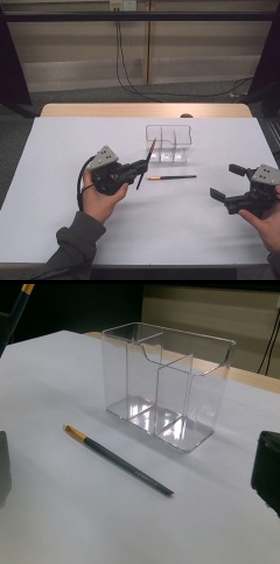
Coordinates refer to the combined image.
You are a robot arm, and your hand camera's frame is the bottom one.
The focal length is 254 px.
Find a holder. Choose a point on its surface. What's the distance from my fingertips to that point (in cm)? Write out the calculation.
Where the fingertips would meet: pixel (126, 438), depth ~ 11.2 cm
Holder: pixel (166, 383), depth ~ 23.7 cm
Forward = object depth - fingertip depth = 23.7 - 11.2 = 12.5 cm
Right of the fingertips ~ 4.7 cm
Down from the fingertips ~ -4.4 cm
Total distance = sqrt(forward**2 + right**2 + down**2) = sqrt(12.5**2 + 4.7**2 + (-4.4)**2) = 14.1 cm
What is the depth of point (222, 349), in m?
0.239
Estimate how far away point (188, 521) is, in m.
0.193
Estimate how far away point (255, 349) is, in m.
1.318
